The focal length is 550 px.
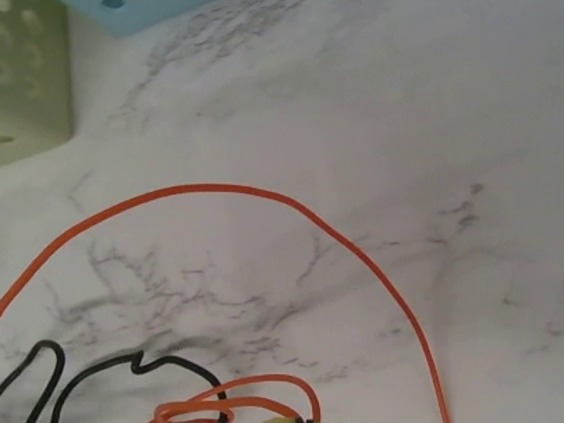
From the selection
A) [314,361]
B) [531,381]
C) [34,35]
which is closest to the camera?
[531,381]

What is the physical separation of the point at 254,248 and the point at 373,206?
44mm

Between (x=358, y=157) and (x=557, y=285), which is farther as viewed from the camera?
(x=358, y=157)

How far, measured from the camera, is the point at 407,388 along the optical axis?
0.540 ft

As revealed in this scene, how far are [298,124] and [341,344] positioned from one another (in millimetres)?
77

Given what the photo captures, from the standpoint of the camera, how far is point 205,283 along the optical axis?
7.74 inches

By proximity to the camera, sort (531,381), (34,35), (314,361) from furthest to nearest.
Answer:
(34,35) > (314,361) > (531,381)

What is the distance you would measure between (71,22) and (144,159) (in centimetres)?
7.6

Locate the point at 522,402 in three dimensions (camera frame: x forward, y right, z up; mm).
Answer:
(153, 69, -55)

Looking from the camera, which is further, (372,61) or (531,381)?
(372,61)

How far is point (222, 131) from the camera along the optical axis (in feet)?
0.68

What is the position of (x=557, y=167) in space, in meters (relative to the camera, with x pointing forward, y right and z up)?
(0.162, 0.082, 0.013)

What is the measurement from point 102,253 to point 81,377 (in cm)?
4.8

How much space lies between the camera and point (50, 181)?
23.2 centimetres

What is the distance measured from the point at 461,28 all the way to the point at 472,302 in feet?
0.29

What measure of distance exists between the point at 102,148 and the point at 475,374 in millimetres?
163

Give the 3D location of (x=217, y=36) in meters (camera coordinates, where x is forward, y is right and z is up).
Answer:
(0.215, -0.024, 0.067)

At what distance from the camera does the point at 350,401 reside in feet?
0.56

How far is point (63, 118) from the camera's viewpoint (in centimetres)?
22.6

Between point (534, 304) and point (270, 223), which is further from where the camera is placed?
point (270, 223)

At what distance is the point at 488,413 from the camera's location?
0.15 m

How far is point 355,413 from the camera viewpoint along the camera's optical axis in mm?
169

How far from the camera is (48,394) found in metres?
0.21
